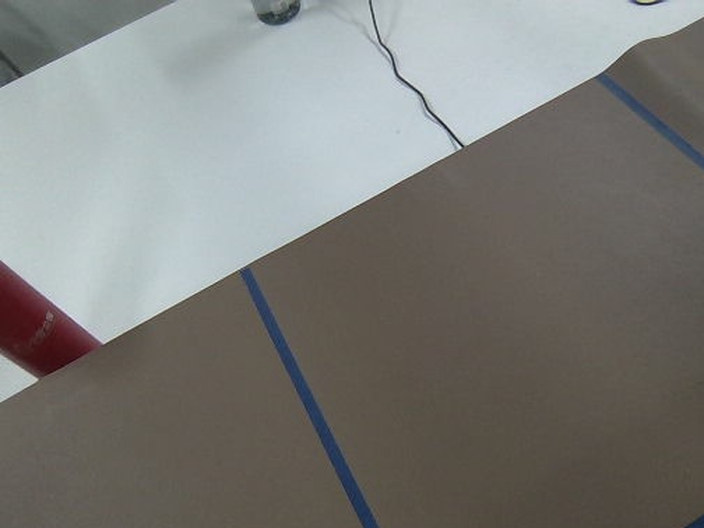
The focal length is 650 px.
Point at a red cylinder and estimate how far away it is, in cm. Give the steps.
Location: (42, 338)
Endpoints: (7, 355), (51, 302)
Size in the image = √((51 - 7)² + (355 - 302)²) = 69 px
True size ≈ 6.0 cm
Depth = focal length · true size / size in the image = 650 · 6.0 / 69 = 56.5 cm
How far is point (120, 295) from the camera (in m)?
0.76
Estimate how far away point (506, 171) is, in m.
0.61
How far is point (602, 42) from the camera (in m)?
0.84
